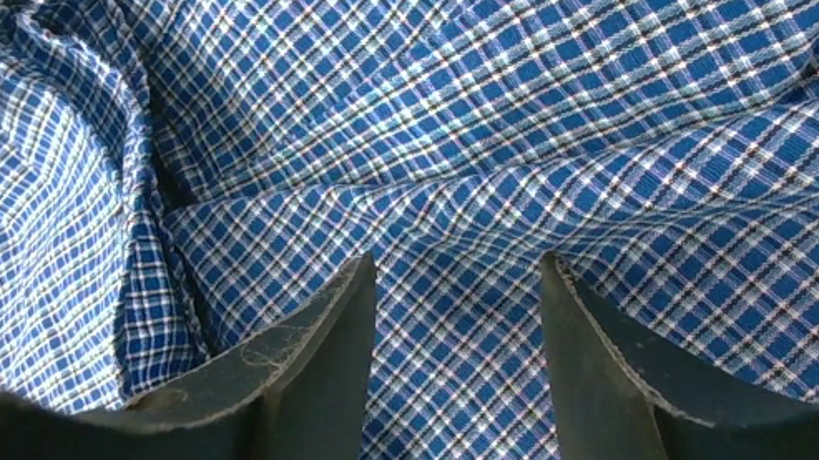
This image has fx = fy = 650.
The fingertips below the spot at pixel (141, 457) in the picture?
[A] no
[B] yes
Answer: A
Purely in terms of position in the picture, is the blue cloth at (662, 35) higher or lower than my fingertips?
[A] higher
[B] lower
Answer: A
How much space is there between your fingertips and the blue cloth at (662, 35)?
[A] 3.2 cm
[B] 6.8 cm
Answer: B
